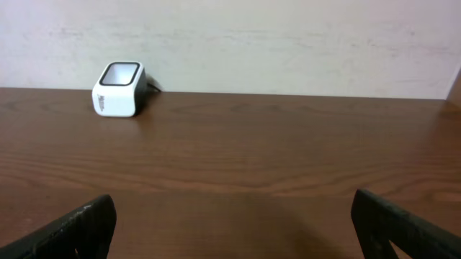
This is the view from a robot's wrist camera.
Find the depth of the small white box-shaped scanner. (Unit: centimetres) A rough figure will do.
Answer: 47cm.
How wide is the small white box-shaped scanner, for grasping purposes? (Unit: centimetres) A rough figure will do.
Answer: 10cm.
